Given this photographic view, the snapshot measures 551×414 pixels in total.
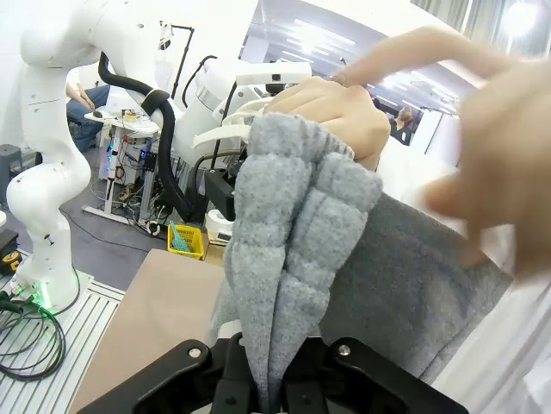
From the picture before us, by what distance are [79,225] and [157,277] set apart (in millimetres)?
1820

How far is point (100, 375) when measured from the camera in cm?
45.2

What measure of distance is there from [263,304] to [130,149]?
9.487 feet

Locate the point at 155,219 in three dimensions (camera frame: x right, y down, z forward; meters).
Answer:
(-0.976, 0.037, 2.402)

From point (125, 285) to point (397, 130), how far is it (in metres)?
3.813

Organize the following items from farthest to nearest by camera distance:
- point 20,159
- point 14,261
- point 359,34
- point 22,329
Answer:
point 359,34
point 20,159
point 14,261
point 22,329

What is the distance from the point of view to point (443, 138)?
495.4 centimetres

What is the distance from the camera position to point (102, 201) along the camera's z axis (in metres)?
2.541

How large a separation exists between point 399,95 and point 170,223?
17.581 ft

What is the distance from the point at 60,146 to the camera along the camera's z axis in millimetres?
560

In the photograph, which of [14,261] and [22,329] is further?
[14,261]

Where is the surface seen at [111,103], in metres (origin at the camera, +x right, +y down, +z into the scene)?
(-1.097, -0.739, 1.793)

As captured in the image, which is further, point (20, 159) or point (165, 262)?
point (20, 159)

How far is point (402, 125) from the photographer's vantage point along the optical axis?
13.041 ft

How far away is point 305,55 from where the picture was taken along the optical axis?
6.189 meters

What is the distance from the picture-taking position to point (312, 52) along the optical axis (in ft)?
20.092

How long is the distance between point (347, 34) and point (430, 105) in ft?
8.522

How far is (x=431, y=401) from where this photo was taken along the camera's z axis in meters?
0.069

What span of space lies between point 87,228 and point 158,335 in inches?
76.53

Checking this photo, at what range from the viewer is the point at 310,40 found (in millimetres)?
5561

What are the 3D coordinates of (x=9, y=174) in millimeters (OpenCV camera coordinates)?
(-2088, -316, 1792)

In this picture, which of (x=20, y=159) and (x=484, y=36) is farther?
(x=484, y=36)

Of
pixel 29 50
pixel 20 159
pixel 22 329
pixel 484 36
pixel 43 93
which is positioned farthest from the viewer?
pixel 484 36
